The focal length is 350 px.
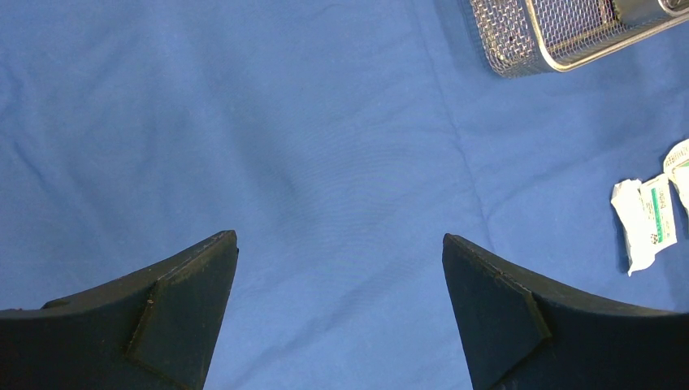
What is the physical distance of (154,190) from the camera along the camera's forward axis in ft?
0.83

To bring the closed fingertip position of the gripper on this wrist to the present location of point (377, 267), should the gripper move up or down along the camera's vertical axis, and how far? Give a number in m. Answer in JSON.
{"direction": "down", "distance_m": 0.045}

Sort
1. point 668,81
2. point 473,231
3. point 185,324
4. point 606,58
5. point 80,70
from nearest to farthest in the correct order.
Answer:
1. point 185,324
2. point 80,70
3. point 473,231
4. point 606,58
5. point 668,81

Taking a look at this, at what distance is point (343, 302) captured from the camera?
0.31 m

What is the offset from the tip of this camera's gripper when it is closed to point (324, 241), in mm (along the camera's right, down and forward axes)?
(-14, 20, 148)

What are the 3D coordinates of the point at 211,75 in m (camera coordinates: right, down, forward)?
(-0.099, -0.091, 0.260)

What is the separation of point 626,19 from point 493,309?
0.43m

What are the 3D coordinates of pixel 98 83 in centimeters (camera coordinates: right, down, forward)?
(-16.9, -7.8, 23.8)

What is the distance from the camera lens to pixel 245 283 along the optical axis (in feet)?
0.92

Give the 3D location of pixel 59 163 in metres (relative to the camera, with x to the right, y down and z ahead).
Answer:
(-0.192, -0.023, 0.234)

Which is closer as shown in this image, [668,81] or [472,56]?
[472,56]

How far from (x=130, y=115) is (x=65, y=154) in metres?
0.05

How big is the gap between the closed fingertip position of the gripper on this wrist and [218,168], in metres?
0.15

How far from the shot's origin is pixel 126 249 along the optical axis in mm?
251

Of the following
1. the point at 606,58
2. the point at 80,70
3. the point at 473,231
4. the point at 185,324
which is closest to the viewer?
the point at 185,324

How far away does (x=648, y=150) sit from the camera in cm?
41.6

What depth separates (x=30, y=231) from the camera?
23.2 cm

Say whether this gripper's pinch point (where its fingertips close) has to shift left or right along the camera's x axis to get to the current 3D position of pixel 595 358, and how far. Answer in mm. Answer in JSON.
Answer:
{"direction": "right", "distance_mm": 46}

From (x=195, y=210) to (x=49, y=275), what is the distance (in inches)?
4.05

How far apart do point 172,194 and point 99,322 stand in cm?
20.9

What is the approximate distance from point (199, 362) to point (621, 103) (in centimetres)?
48.9

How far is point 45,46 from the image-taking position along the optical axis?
22.7 centimetres

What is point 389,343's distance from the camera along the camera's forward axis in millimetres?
323

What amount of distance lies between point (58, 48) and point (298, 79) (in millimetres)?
161

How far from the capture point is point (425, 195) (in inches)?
12.79

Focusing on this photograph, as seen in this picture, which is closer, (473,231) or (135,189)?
(135,189)

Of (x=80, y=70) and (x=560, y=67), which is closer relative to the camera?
(x=80, y=70)
